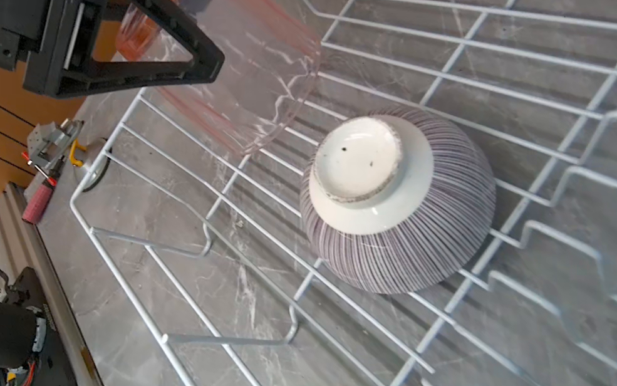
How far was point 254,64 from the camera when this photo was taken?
9.03 inches

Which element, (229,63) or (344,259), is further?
(344,259)

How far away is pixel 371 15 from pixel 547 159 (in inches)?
7.23

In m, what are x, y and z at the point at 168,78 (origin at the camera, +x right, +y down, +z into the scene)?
(-0.067, -0.052, 0.192)

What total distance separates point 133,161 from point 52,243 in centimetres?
16.2

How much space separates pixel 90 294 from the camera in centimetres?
43.2

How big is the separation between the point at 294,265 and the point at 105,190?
0.943ft

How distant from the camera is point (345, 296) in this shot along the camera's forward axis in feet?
0.955

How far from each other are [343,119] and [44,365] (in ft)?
1.282

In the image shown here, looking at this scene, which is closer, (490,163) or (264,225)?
(490,163)

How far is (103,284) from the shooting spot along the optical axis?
0.426 metres

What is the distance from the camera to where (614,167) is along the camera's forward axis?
0.909 feet

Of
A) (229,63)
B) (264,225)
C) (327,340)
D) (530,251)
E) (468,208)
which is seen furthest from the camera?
(264,225)

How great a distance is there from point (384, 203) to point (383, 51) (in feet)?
0.569

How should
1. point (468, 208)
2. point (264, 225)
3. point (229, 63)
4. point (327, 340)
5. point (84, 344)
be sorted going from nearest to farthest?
point (229, 63) < point (468, 208) < point (327, 340) < point (264, 225) < point (84, 344)

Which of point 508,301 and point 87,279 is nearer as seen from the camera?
point 508,301

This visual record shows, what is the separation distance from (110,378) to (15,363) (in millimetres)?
136

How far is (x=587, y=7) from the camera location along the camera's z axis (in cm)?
31.6

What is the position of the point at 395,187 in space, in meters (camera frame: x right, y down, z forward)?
(0.043, -0.004, 0.245)

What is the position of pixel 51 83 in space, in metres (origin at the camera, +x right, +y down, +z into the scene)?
(-0.108, -0.044, 0.158)

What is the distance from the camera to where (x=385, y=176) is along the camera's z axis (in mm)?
242

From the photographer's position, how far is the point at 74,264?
462mm

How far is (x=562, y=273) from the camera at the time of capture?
26.8 cm
